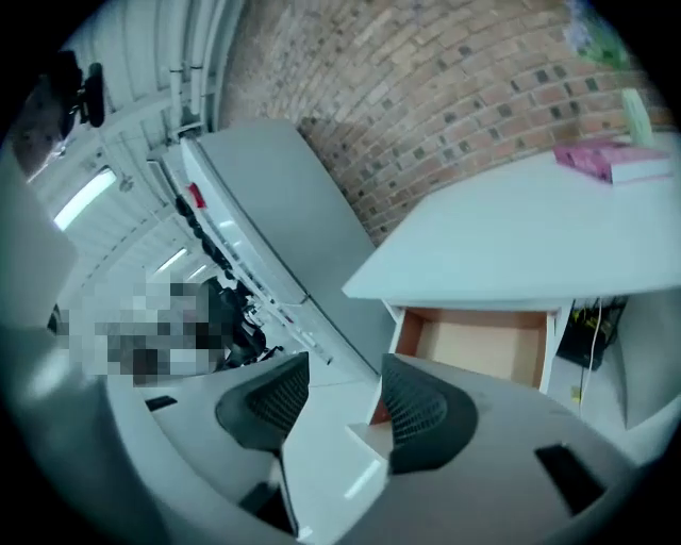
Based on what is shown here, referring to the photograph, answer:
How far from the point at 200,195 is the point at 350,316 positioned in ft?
3.294

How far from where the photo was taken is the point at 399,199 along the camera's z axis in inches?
29.87

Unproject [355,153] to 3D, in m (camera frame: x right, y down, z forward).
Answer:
(0.075, -0.631, 0.722)

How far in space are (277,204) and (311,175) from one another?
27.8 centimetres

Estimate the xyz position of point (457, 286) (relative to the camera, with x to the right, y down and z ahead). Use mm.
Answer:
(138, 15, 167)

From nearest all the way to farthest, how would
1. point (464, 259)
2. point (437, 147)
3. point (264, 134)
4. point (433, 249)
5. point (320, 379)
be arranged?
point (464, 259) < point (433, 249) < point (437, 147) < point (264, 134) < point (320, 379)

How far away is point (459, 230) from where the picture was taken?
26.2 cm

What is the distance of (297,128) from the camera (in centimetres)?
78.5

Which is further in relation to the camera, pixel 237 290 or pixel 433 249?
pixel 237 290

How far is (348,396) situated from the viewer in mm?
1110

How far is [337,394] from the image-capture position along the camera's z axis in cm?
116.7

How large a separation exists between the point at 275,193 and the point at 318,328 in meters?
0.651

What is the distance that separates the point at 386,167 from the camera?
0.684 meters

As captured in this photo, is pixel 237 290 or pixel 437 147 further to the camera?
pixel 237 290

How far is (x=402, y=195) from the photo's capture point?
73.3cm

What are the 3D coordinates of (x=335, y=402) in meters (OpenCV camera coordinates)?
(-0.050, 1.079, 1.132)

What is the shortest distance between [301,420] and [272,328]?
1.522 metres

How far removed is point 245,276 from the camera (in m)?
1.001

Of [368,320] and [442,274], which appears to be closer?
[442,274]

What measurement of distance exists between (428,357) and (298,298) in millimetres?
520

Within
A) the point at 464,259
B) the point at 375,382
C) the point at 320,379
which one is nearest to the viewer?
the point at 464,259

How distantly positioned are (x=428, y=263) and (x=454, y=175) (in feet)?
1.917

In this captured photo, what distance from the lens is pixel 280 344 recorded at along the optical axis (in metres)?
1.980
